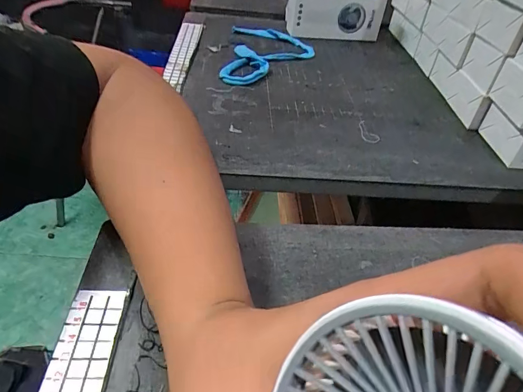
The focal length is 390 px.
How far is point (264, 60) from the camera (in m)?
0.549
